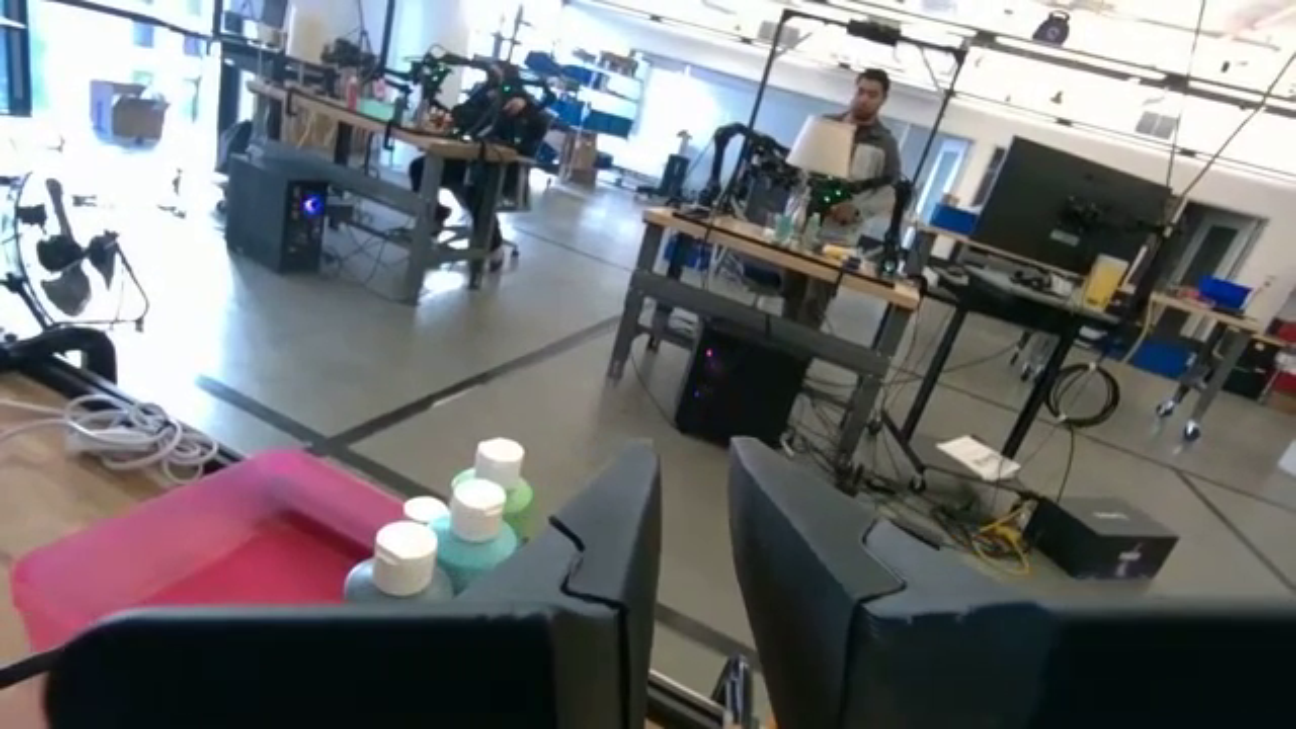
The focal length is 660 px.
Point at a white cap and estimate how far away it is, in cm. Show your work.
Pixel: (408, 539)
Opposite edges: (376, 556), (434, 562)
Size in the image = √((434 − 376)² + (562 − 556)²) = 58 px
Actual size ≈ 2.6 cm
Distance from the camera = focal length × actual size ÷ size in the image = 660 × 2.6 ÷ 58 = 29.6 cm
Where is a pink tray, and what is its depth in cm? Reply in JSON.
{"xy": [254, 537], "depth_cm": 49.6}
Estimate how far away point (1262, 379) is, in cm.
533.0
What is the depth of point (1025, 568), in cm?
256.6
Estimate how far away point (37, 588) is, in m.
0.344
